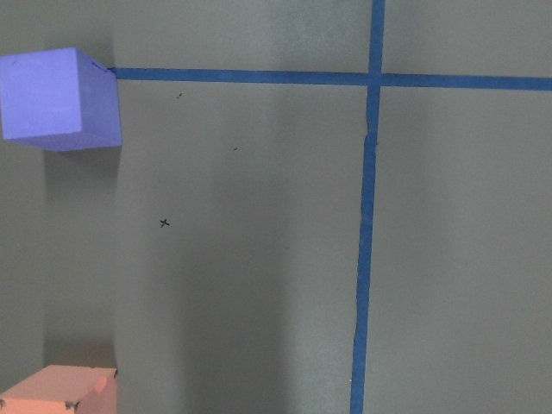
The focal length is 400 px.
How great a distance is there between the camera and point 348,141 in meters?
0.323

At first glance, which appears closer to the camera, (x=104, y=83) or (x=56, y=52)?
(x=56, y=52)

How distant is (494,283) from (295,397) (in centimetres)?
18.3

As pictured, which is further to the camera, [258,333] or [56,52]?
[258,333]

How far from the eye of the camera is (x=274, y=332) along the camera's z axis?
1.070ft

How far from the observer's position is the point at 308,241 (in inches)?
12.79

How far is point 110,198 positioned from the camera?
336mm

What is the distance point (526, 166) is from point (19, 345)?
44.5 centimetres

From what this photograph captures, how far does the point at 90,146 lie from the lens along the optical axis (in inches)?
12.85

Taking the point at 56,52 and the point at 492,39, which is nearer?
the point at 56,52

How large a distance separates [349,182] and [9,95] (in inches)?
10.16

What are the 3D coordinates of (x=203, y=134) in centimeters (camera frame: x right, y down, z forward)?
(-6.1, -5.9, 33.1)

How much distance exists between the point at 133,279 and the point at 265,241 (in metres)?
0.116

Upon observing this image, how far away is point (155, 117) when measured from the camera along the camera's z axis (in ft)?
1.096

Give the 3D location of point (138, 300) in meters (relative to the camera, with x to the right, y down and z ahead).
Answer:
(-0.116, 0.080, 0.334)

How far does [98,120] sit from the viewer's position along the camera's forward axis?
301 mm

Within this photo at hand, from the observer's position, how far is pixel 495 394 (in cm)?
31.4

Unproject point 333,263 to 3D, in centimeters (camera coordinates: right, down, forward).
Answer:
(4.6, 4.7, 32.3)

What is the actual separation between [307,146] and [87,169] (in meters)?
0.187

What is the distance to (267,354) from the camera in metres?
0.326

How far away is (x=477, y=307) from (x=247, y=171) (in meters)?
0.213
